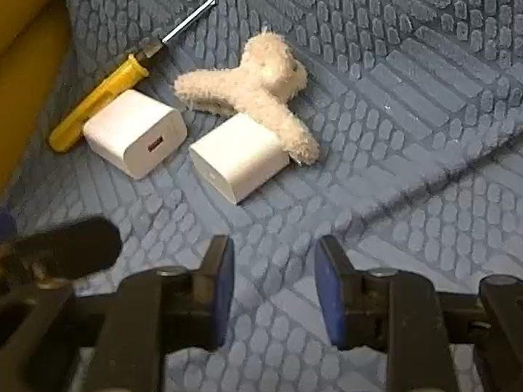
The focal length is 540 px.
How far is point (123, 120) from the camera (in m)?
0.345
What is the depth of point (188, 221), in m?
0.300
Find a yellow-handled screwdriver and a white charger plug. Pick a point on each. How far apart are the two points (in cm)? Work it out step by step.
Yellow-handled screwdriver: pixel (134, 68), depth ~ 36.6 cm
White charger plug: pixel (134, 131), depth ~ 33.6 cm
Gap in the image plane ~ 4.3 cm
Depth gap = 36.6 - 33.6 = 3.0 cm
Distance = sqrt(gap in the image plane**2 + depth gap**2) = sqrt(4.3**2 + 3.0**2) = 5.2 cm
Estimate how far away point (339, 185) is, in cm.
29.9
